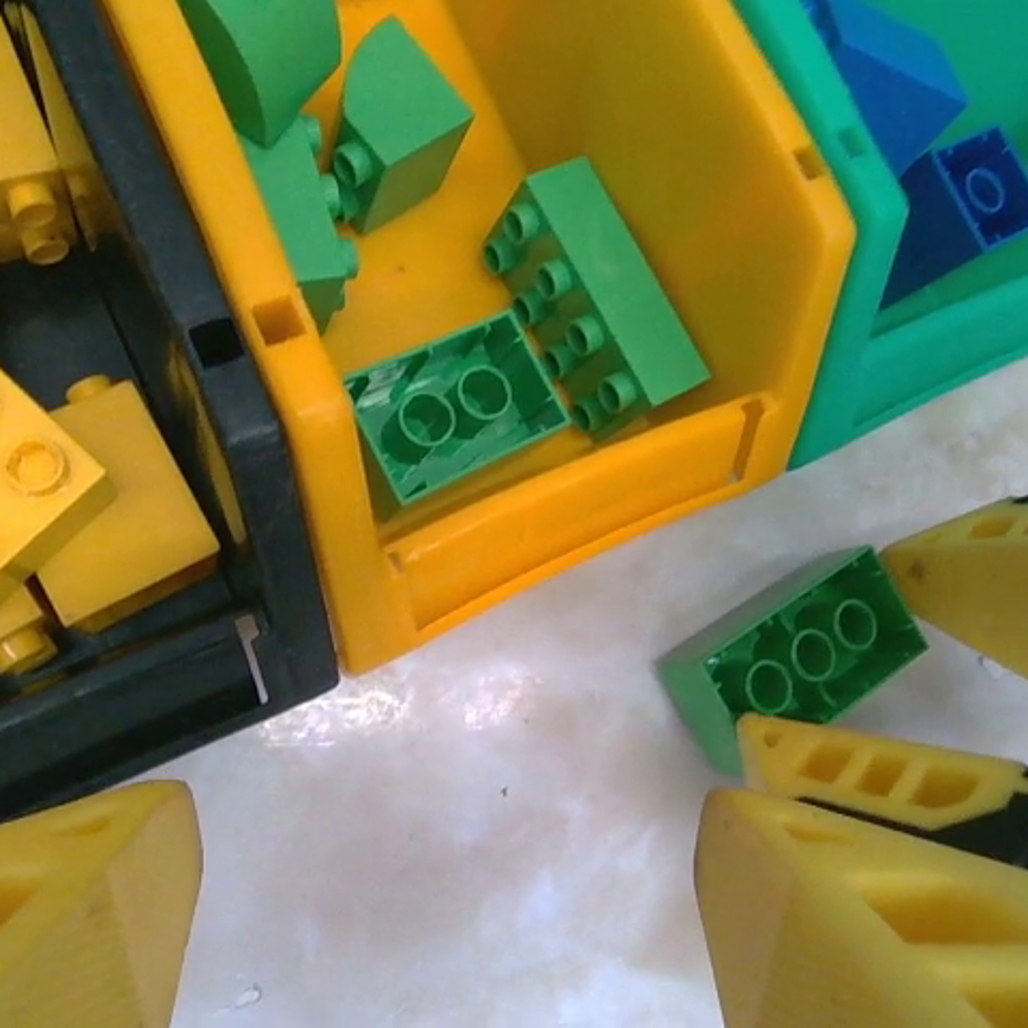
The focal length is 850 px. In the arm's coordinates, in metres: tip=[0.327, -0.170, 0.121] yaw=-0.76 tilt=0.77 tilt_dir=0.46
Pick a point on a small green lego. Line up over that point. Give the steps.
Small green lego: at (452, 405)
Spot straight below the gripper: (301, 782)
Offset right in the picture ≈ 0.027 m
Offset up in the picture ≈ 0.085 m
Picture right, in the arm's axes = (cos(yaw), sin(yaw)) = (cos(-0.76), sin(-0.76)) = (0.725, -0.689)
Picture up, in the arm's axes = (-sin(yaw), cos(yaw)) = (0.689, 0.725)
Move = offset right × picture right + offset up × picture up = 0.027 × (0.725, -0.689) + 0.085 × (0.689, 0.725) = (0.078, 0.043) m
Goal = tip + move = (0.327, -0.170) + (0.078, 0.043) = (0.405, -0.127) m
Length of the move = √(0.078² + 0.043²) = 0.089 m
Lined up to begin with (within 0.02 m)? 0.089 ≥ 0.02, so no
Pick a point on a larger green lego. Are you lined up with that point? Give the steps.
Larger green lego: at (300, 198)
Spot straight below the gripper: (301, 782)
Offset right in the picture ≈ -0.012 m
Offset up in the picture ≈ 0.122 m
Picture right, in the arm's axes = (cos(yaw), sin(yaw)) = (cos(-0.76), sin(-0.76)) = (0.725, -0.689)
Picture up, in the arm's axes = (-sin(yaw), cos(yaw)) = (0.689, 0.725)
Move = offset right × picture right + offset up × picture up = -0.012 × (0.725, -0.689) + 0.122 × (0.689, 0.725) = (0.075, 0.097) m
Goal = tip + move = (0.327, -0.170) + (0.075, 0.097) = (0.402, -0.073) m
Length of the move = √(0.075² + 0.097²) = 0.123 m
Lined up (within 0.02 m)? 0.123 ≥ 0.02, so no
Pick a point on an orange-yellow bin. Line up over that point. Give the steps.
Orange-yellow bin: at (654, 86)
Spot straight below the gripper: (301, 782)
Offset right in the picture ≈ 0.062 m
Offset up in the picture ≈ 0.153 m
Picture right, in the arm's axes = (cos(yaw), sin(yaw)) = (cos(-0.76), sin(-0.76)) = (0.725, -0.689)
Picture up, in the arm's axes = (-sin(yaw), cos(yaw)) = (0.689, 0.725)
Move = offset right × picture right + offset up × picture up = 0.062 × (0.725, -0.689) + 0.153 × (0.689, 0.725) = (0.150, 0.068) m
Goal = tip + move = (0.327, -0.170) + (0.150, 0.068) = (0.477, -0.102) m
Length of the move = √(0.150² + 0.068²) = 0.165 m
Lined up to begin with (within 0.02 m)? 0.165 ≥ 0.02, so no
